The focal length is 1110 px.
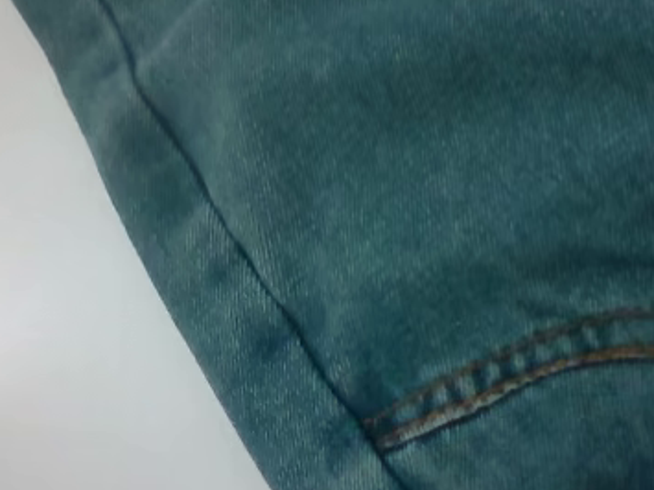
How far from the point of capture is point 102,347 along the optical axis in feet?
0.883

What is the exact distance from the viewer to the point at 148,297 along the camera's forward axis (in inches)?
10.50

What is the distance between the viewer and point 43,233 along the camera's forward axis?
0.929 feet

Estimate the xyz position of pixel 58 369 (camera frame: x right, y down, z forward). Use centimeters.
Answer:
(-6.4, 3.0, 27.3)

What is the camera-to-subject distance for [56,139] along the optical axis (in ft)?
0.943

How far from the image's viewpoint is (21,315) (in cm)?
28.0

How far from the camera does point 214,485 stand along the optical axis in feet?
0.820

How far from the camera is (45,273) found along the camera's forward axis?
0.280m

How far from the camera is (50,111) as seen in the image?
0.290m

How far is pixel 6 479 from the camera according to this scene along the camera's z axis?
272mm
